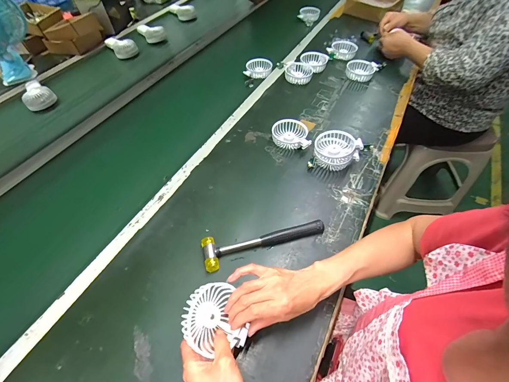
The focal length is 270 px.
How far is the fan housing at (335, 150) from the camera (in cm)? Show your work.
Edges: (313, 148), (363, 148)
Real size ≈ 12.1 cm
Size in the image = 363 - 313 = 50 px
Depth = focal length × real size / size in the image = 270 × 12.1 / 50 = 65.3 cm
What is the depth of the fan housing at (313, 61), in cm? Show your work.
Edges: (299, 58), (329, 58)
Real size ≈ 10.3 cm
Size in the image = 329 - 299 = 30 px
Depth = focal length × real size / size in the image = 270 × 10.3 / 30 = 92.7 cm
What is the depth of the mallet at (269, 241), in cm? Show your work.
Edges: (202, 249), (324, 230)
Real size ≈ 24.2 cm
Size in the image = √((324 - 202)² + (249 - 230)²) = 123 px
Depth = focal length × real size / size in the image = 270 × 24.2 / 123 = 53.1 cm
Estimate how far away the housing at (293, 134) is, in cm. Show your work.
Edges: (272, 140), (311, 140)
Real size ≈ 10.1 cm
Size in the image = 311 - 272 = 39 px
Depth = focal length × real size / size in the image = 270 × 10.1 / 39 = 69.9 cm
